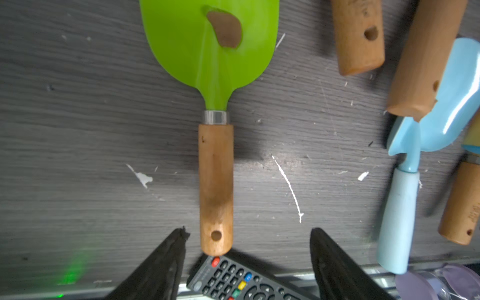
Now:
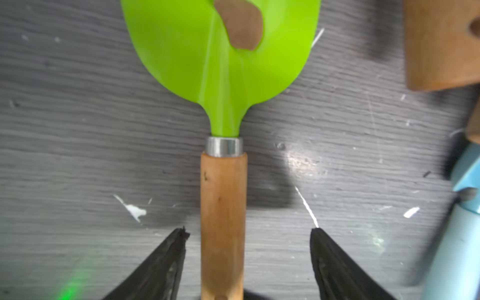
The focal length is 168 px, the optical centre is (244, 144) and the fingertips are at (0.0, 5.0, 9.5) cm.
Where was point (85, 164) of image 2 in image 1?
[104, 138]
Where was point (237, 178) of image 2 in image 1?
[226, 140]
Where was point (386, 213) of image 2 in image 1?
[344, 177]
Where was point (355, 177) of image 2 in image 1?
[317, 146]
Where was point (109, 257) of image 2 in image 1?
[120, 221]
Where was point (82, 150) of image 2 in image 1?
[102, 126]
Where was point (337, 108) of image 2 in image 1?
[299, 92]
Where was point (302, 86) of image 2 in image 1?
[272, 75]
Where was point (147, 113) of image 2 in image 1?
[156, 96]
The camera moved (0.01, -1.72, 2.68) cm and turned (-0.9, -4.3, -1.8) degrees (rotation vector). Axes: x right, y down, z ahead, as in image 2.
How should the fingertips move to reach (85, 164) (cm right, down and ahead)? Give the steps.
In image 1: (104, 138)
Lens distortion: small
Corrected for the turn = (104, 138) rotated by (0.9, 4.3, 1.8) degrees = (124, 132)
Shift in x = 124 − 85 = 39 px
Pixels from centre = 124 − 244 = -120 px
Depth = (focal length × move right − pixels from centre × move ahead) ÷ shift = (168 × 0.01 − (-120) × 2.68) ÷ 39 = (1.68 − (-321.6)) ÷ 39 = 323.28 ÷ 39 = 8.3 cm
Right of the camera = (x − centre x) × depth ÷ focal length = (85 − 244) × 8.3 ÷ 168 = -7.9 cm
Down from the camera = (y − centre y) × depth ÷ focal length = (164 − 144) × 8.3 ÷ 168 = 1.0 cm
Offset = (right, down, depth) − fingertips = (-7.9, 1.0, 8.3) − (0.0, 5.0, 9.5) = (-7.9, -4.0, -1.2) cm
If I closed now, would that point be between the fingertips? no
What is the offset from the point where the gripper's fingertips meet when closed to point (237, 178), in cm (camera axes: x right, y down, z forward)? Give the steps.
In image 1: (226, 140)
Lens distortion: small
Corrected for the turn = (226, 140) rotated by (0.9, 4.3, 1.8) degrees = (239, 137)
Shift in y = 137 − 178 = -41 px
Pixels from centre = 137 − 144 = -7 px
Depth = (focal length × move down − pixels from centre × move ahead) ÷ shift = (168 × (-1.72) − (-7) × 2.68) ÷ (-41) = (-288.96 − (-18.76)) ÷ (-41) = -270.2 ÷ (-41) = 6.6 cm
Right of the camera = (x − centre x) × depth ÷ focal length = (237 − 244) × 6.6 ÷ 168 = -0.3 cm
Down from the camera = (y − centre y) × depth ÷ focal length = (178 − 144) × 6.6 ÷ 168 = 1.3 cm
Offset = (right, down, depth) − fingertips = (-0.3, 1.3, 6.6) − (0.0, 5.0, 9.5) = (-0.3, -3.7, -2.9) cm
If I closed now, would that point be between the fingertips? no
